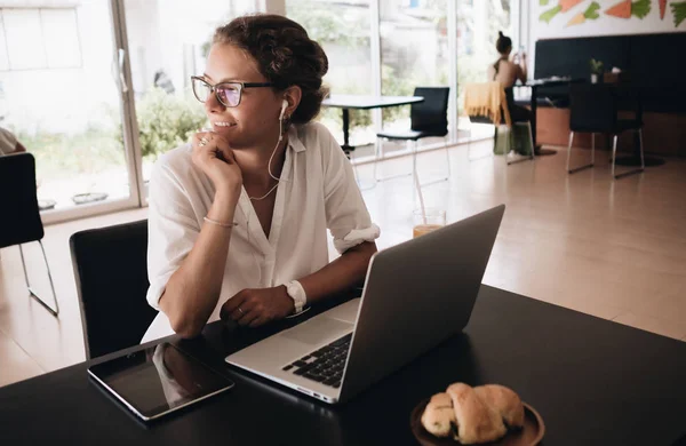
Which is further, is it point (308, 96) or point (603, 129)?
point (603, 129)

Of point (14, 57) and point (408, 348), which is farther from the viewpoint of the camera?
point (14, 57)

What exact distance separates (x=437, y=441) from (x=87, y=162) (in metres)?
5.14

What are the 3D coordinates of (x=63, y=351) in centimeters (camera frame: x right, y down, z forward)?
(-121, 56, 281)

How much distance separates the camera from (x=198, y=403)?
2.95 feet

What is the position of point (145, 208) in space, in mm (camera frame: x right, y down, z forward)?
(-1676, -121, 5523)

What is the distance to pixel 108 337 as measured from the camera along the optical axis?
1398mm

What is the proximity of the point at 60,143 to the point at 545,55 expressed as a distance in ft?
19.9

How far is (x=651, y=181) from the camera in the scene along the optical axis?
18.7ft

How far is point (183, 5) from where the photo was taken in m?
5.63

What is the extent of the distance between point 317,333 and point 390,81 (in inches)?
255

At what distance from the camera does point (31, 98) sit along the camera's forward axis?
4.96 metres

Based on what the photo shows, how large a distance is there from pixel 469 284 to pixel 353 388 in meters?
0.28

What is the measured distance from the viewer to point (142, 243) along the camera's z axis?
1.42m

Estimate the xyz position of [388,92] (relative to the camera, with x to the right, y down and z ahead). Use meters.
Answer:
(0.51, -1.47, 7.32)

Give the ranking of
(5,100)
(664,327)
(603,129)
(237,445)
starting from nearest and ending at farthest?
(237,445) < (664,327) < (5,100) < (603,129)

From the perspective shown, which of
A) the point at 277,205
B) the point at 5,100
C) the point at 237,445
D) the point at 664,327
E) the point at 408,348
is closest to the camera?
the point at 237,445

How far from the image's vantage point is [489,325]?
1160 millimetres

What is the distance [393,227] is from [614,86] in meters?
2.72

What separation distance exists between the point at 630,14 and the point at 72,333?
716 cm

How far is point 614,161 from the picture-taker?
6.29 meters

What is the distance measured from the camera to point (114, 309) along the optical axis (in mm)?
1398
